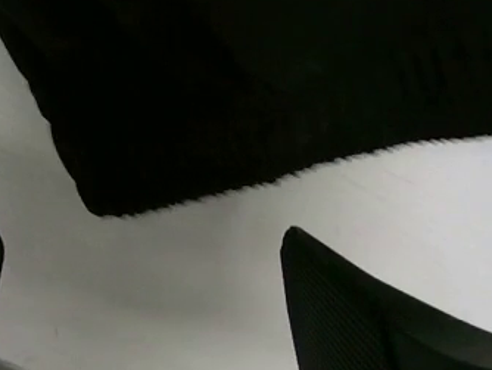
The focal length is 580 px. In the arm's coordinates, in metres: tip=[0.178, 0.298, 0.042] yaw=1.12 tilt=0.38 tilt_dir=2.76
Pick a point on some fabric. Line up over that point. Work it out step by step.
Fabric: at (237, 0)
Spot straight below the gripper: (145, 191)
Offset right in the image ≈ 0.023 m
Offset up in the image ≈ 0.057 m
Image right, in the arm's axes = (cos(yaw), sin(yaw)) = (cos(1.12), sin(1.12)) = (0.436, 0.900)
Image up, in the arm's axes = (-sin(yaw), cos(yaw)) = (-0.900, 0.436)
Move = offset right × image right + offset up × image up = 0.023 × (0.436, 0.900) + 0.057 × (-0.900, 0.436) = (-0.041, 0.046) m
Goal = tip + move = (0.178, 0.298) + (-0.041, 0.046) = (0.137, 0.344) m
Length of the move = √((-0.041)² + 0.046²) = 0.062 m
Lined up before moving (within 0.02 m)? 0.062 ≥ 0.02, so no
